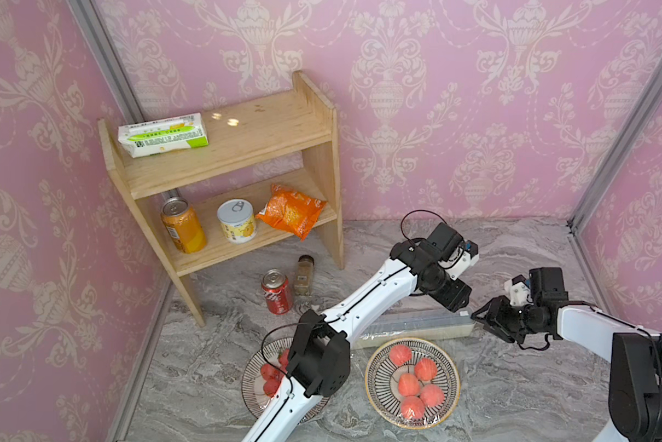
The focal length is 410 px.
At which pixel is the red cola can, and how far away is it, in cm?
(276, 287), 95.2 cm
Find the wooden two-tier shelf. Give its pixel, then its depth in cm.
(266, 177), 112.8 cm
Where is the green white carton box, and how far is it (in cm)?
(178, 132), 72.3 cm
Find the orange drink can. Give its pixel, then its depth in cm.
(180, 219), 79.7 cm
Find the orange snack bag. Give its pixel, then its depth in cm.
(286, 209), 89.0 cm
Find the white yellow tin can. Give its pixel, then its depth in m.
(236, 216), 0.870 m
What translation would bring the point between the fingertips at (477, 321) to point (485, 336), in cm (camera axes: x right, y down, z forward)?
2.5, 4.1, 2.6
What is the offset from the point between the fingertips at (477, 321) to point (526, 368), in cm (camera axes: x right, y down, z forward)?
10.3, 10.5, -2.6
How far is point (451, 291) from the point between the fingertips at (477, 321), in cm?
15.4
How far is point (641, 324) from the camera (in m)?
0.996
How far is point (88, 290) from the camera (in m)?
0.836
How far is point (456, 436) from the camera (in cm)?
84.1
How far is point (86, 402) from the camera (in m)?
0.826
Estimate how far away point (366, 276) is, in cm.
110.7
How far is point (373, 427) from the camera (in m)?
0.853
